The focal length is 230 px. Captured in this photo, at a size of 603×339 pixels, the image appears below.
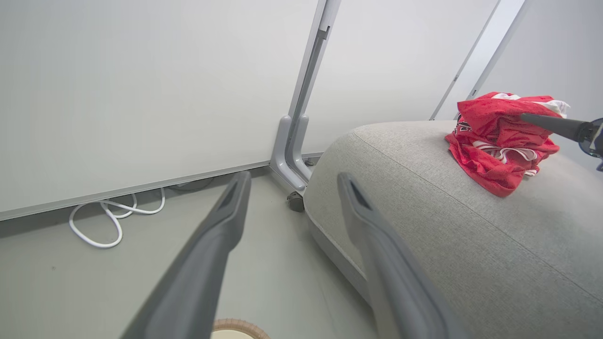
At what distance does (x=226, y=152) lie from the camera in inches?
25.49

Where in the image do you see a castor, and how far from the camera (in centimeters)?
[296, 202], 72.0 centimeters

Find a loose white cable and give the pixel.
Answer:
[101, 245]

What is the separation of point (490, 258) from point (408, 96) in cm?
99.7

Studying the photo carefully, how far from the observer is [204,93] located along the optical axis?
20.24 inches

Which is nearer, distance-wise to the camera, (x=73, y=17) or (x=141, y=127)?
(x=73, y=17)

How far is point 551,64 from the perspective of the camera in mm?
920

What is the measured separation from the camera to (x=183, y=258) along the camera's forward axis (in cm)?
6.5

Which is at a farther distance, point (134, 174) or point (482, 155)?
point (134, 174)

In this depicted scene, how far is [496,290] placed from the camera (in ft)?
0.929

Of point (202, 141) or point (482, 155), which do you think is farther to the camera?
point (202, 141)

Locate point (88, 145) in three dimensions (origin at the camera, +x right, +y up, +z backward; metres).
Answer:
(-0.406, 0.031, -0.426)

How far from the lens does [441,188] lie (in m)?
0.352

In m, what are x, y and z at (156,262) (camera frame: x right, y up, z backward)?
(-0.309, -0.213, -0.482)

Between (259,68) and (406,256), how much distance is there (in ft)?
1.905

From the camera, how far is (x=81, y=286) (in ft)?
1.328

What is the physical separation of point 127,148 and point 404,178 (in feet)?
1.795

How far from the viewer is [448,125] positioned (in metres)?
0.586

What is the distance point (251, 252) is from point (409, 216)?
1.251ft
